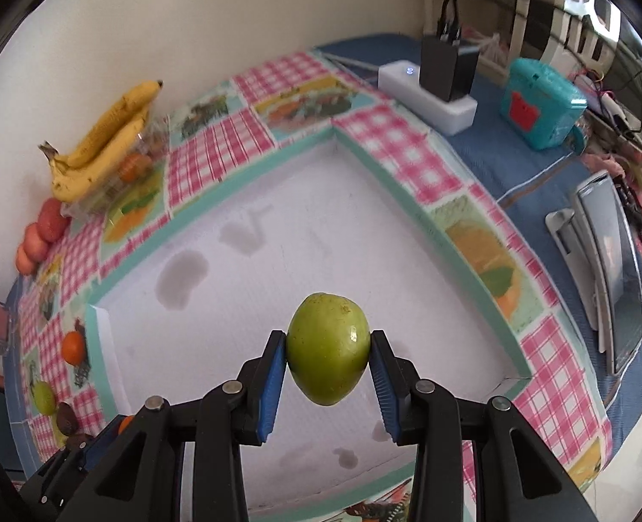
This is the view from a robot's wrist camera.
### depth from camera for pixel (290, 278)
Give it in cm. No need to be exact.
18 cm

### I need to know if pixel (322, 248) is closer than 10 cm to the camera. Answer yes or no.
no

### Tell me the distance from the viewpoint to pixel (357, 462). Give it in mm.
130 mm

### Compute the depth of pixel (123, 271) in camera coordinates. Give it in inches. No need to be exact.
8 in

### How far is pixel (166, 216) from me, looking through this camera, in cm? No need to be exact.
23 cm

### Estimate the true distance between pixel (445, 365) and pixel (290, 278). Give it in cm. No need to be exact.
12 cm

